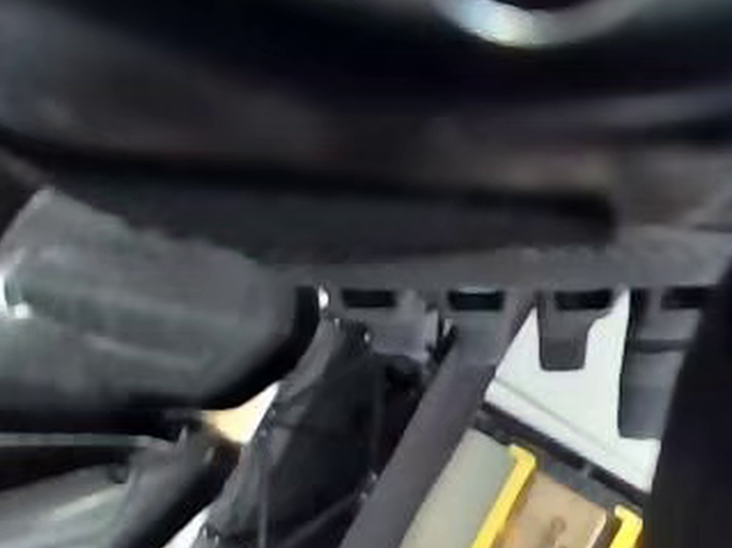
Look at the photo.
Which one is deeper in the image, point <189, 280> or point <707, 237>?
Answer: Point <189, 280>
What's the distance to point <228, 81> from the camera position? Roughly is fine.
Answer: Approx. 0.06 m
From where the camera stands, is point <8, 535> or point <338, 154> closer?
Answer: Point <338, 154>
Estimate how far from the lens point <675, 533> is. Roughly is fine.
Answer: Approx. 0.05 m
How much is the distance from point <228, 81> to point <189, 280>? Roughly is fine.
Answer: Approx. 0.44 m
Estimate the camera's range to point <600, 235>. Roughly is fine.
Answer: Approx. 0.06 m
